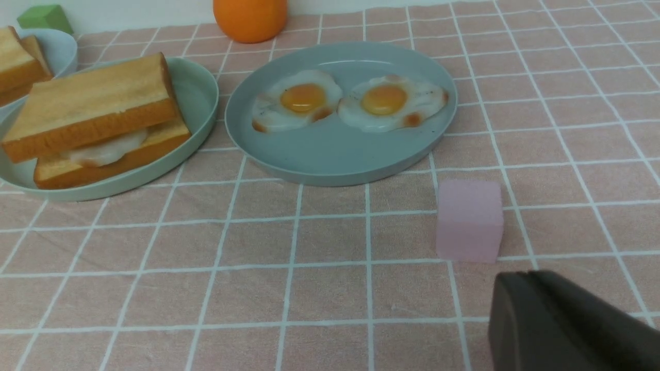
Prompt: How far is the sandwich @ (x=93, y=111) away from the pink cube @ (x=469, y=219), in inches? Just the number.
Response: 11.0

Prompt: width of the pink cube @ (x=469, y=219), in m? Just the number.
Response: 0.034

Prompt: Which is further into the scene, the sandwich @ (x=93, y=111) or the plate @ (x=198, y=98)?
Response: plate

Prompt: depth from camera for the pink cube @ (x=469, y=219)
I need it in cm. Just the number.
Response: 25.4

